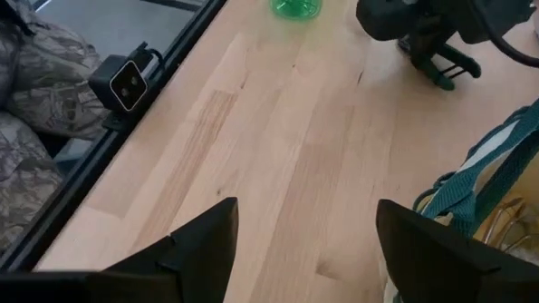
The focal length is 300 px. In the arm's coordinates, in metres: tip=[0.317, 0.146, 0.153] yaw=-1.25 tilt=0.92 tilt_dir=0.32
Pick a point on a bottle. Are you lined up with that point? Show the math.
Bottle: pixel (301, 14)
Going straight down, the gripper lands at: (293, 288)
Gap right in the picture ≈ 0.016 m
Gap up in the picture ≈ 0.381 m
Picture right, in the arm's axes = (cos(yaw), sin(yaw)) = (cos(-1.25), sin(-1.25)) = (0.315, -0.949)
Picture up, in the arm's axes = (-sin(yaw), cos(yaw)) = (0.949, 0.315)
Move = gap right · picture right + gap up · picture up = 0.016 · (0.315, -0.949) + 0.381 · (0.949, 0.315) = (0.367, 0.105) m
Goal = tip + move = (0.317, 0.146) + (0.367, 0.105) = (0.684, 0.251) m
Length of the move = √(0.367² + 0.105²) = 0.382 m
Lined up (within 0.02 m)? 0.382 ≥ 0.02, so no
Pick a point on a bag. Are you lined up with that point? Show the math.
Bag: pixel (486, 191)
Going straight down, the gripper lands at: (293, 288)
Gap right in the picture ≈ 0.125 m
Gap up in the picture ≈ 0.045 m
Picture right, in the arm's axes = (cos(yaw), sin(yaw)) = (cos(-1.25), sin(-1.25)) = (0.315, -0.949)
Picture up, in the arm's axes = (-sin(yaw), cos(yaw)) = (0.949, 0.315)
Move = gap right · picture right + gap up · picture up = 0.125 · (0.315, -0.949) + 0.045 · (0.949, 0.315) = (0.082, -0.104) m
Goal = tip + move = (0.317, 0.146) + (0.082, -0.104) = (0.399, 0.042) m
Length of the move = √(0.082² + (-0.104)²) = 0.132 m
Lined up (within 0.02 m)? 0.132 ≥ 0.02, so no
